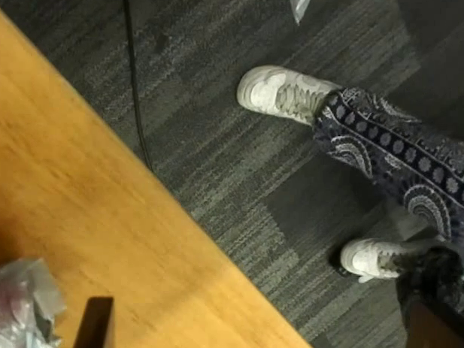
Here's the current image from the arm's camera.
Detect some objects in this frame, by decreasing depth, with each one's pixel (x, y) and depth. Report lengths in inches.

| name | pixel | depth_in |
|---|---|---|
| white sneaker | [368, 258] | 53.5 |
| white sneaker | [277, 91] | 46.3 |

